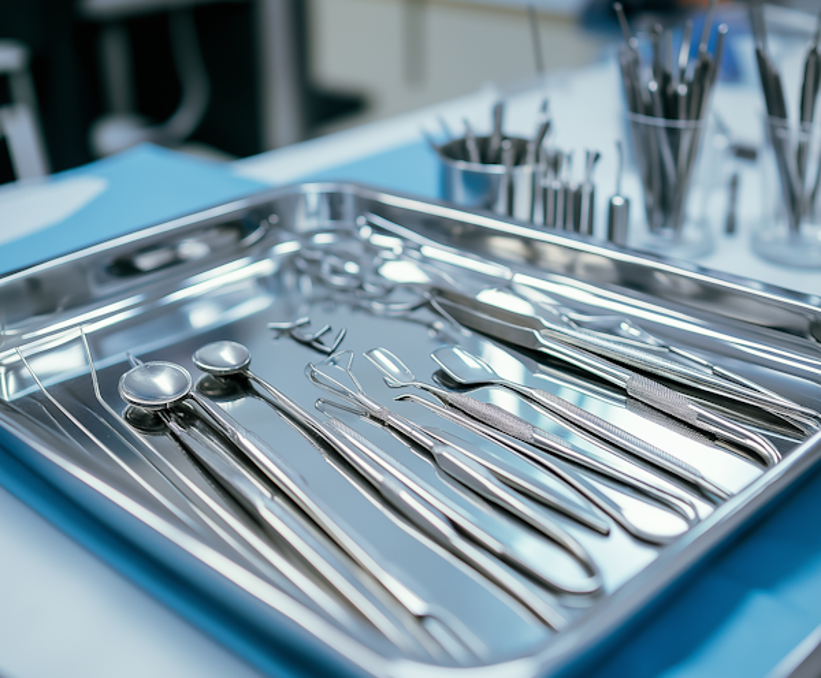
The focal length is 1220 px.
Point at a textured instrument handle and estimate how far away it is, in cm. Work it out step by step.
Pixel: (615, 434)
Edge pixels: (528, 390), (704, 479)
Size in pixels = √((704 − 528)² + (479 − 390)²) = 197 px
Physical size ≈ 6.4 cm
Depth = focal length × physical size ÷ size in pixels = 1220 × 6.4 ÷ 197 = 39.6 cm
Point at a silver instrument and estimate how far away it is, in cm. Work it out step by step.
Pixel: (264, 458)
Edge pixels: (138, 365), (456, 633)
Size in pixels = √((456 − 138)² + (633 − 365)²) = 416 px
Physical size ≈ 13.5 cm
Depth = focal length × physical size ÷ size in pixels = 1220 × 13.5 ÷ 416 = 39.6 cm
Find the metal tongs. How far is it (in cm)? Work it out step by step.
Pixel: (608, 369)
Edge pixels: (435, 293), (780, 457)
Size in pixels = √((780 − 435)² + (457 − 293)²) = 382 px
Physical size ≈ 14.0 cm
Depth = focal length × physical size ÷ size in pixels = 1220 × 14.0 ÷ 382 = 44.7 cm
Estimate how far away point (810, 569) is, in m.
0.368
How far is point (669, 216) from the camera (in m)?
0.566
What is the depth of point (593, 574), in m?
0.347
